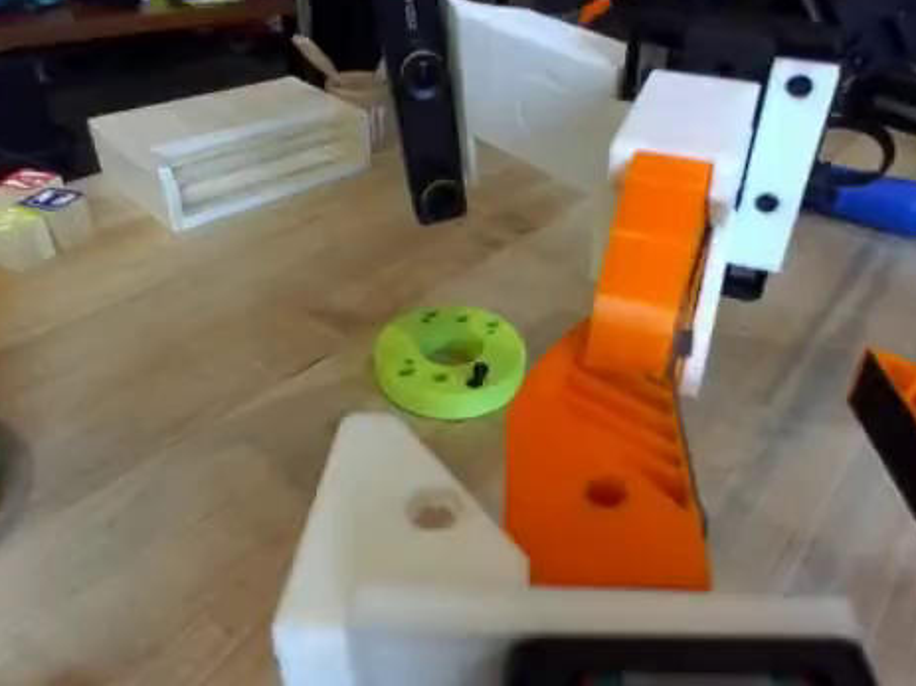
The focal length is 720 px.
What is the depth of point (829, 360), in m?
0.483
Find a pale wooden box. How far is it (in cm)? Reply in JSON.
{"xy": [206, 155], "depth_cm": 55.6}
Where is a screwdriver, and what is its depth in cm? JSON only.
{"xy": [897, 204], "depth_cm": 61.6}
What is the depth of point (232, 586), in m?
0.315
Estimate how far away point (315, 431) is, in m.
0.392
